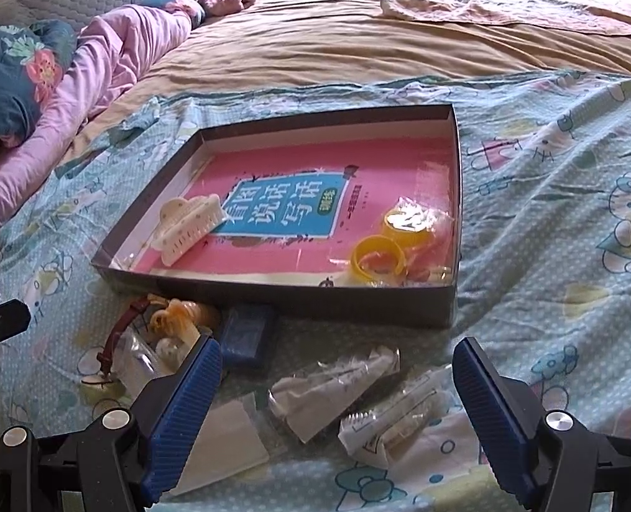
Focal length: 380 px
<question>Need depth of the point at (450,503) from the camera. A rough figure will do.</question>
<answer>Roughly 14 cm.</answer>
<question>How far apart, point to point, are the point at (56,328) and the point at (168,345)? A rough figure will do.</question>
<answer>Roughly 18 cm.</answer>
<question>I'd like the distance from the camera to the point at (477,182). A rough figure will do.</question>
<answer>Roughly 30 cm.</answer>
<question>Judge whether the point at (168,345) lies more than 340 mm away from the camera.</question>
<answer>No.</answer>
